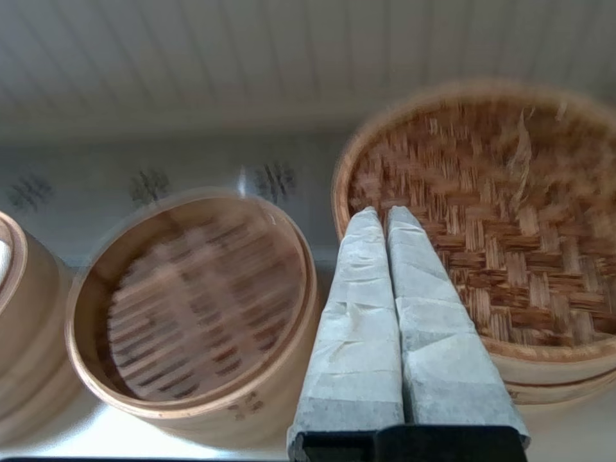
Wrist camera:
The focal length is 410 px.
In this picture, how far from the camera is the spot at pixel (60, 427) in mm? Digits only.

584

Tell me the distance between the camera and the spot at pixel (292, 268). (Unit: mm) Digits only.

428

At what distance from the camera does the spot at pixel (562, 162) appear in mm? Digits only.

366

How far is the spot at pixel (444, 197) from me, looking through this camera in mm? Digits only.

364

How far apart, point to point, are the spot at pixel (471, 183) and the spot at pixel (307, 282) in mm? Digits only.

181

